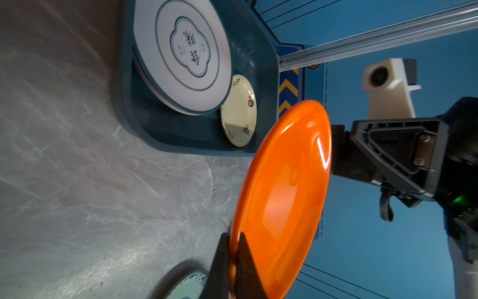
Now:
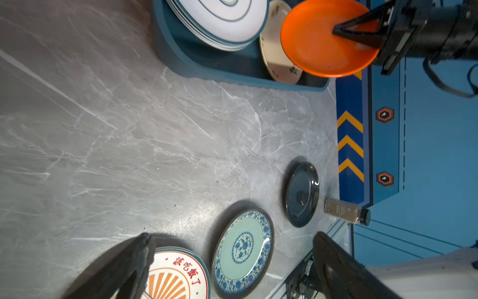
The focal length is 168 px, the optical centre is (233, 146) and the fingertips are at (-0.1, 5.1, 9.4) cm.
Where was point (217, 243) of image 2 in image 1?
out of view
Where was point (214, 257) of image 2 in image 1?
out of view
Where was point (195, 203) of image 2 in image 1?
[129, 275]
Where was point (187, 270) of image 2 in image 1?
out of view
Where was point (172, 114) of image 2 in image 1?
[118, 175]
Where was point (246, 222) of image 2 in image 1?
[187, 286]
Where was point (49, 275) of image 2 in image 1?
out of view
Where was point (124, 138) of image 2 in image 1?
[46, 207]
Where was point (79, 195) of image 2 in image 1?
out of view
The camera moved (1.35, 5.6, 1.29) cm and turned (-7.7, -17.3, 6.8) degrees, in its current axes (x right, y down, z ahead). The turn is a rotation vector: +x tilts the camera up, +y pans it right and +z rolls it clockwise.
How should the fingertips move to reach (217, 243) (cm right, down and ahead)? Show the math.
Match in image 1: out of view, so can't triangulate
Depth ≈ 26.5 cm
Right of the camera ≈ -2.5 cm
Down from the camera ≈ 14.3 cm
From the fingertips = (right, down, depth) − fingertips = (-2.5, 14.3, 26.5) − (-0.1, 5.1, 9.4) = (-2.4, 9.2, 17.1) cm
Would the fingertips close on that exact spot? no
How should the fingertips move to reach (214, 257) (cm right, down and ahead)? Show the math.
Match in image 1: out of view, so can't triangulate
Depth ≈ 26.2 cm
Right of the camera ≈ -2.8 cm
Down from the camera ≈ 16.1 cm
From the fingertips = (right, down, depth) − fingertips = (-2.8, 16.1, 26.2) − (-0.1, 5.1, 9.4) = (-2.7, 11.0, 16.8) cm
Would the fingertips close on that exact spot? no
